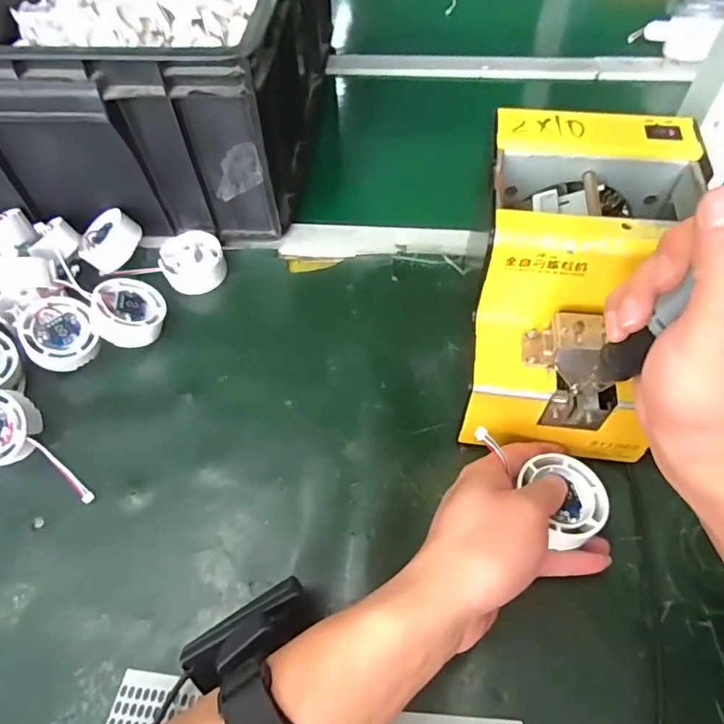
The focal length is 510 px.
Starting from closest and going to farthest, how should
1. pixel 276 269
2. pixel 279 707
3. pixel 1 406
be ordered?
pixel 279 707 → pixel 1 406 → pixel 276 269

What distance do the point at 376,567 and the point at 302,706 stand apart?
0.340 feet

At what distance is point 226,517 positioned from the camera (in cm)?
34.3

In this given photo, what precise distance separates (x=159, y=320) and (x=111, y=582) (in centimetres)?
19.9

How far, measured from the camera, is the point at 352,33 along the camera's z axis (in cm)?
89.0

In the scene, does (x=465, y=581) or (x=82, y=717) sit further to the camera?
(x=82, y=717)

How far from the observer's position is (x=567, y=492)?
294 millimetres

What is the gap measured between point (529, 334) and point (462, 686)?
207mm

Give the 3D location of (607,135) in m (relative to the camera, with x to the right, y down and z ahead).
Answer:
(0.151, -0.139, 0.317)

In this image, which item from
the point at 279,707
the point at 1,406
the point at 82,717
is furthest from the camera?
the point at 1,406

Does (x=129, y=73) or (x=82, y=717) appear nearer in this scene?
(x=82, y=717)

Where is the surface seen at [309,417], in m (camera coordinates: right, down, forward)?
(-0.039, 0.042, 0.382)

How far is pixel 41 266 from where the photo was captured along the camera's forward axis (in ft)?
1.34

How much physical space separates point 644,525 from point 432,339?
0.20 meters

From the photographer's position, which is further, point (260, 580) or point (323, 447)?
point (323, 447)

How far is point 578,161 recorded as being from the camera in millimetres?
319

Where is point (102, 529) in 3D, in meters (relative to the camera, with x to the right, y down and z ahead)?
(-0.175, 0.113, 0.339)

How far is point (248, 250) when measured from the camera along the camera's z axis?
483 mm

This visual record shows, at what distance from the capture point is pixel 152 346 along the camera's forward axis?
43.3 cm

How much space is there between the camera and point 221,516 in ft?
1.13

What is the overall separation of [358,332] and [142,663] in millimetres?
273

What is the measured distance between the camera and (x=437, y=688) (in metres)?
0.28

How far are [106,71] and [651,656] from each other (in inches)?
20.15
